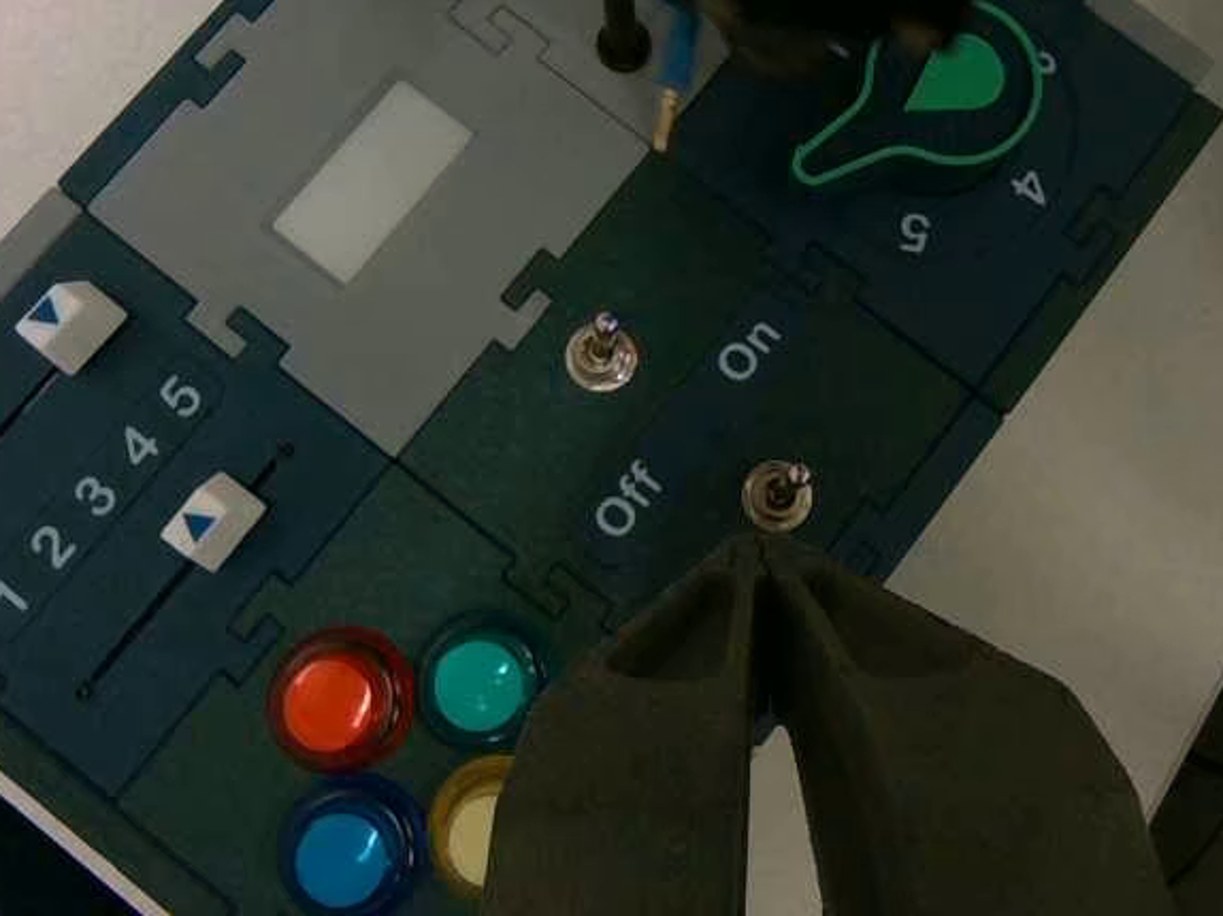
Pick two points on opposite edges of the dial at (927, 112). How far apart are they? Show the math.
True size ≈ 6.1 cm
Endpoints: (794, 168), (1040, 66)
Size in the image = sqrt((1040 - 794)^2 + (168 - 66)^2) = 266 px
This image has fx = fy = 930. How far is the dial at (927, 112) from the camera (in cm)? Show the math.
Depth = focal length * true size / size in the image = 930 * 6.1 / 266 = 21.3 cm
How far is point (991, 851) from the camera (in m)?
0.069
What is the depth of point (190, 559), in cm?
22.0
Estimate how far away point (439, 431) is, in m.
0.223
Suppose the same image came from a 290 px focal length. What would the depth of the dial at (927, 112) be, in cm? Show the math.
Depth = focal length * true size / size in the image = 290 * 6.1 / 266 = 6.7 cm
